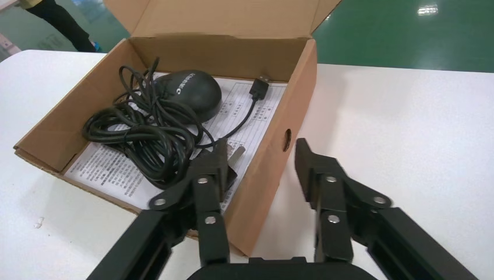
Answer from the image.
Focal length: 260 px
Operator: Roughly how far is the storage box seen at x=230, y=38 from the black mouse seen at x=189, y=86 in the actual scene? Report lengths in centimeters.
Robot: About 6.1 centimeters.
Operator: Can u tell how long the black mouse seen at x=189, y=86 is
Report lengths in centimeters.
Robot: About 6.0 centimeters.
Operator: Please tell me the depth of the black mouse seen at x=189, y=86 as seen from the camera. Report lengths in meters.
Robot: About 0.233 meters.
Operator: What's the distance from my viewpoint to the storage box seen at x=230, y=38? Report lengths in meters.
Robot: About 0.242 meters.
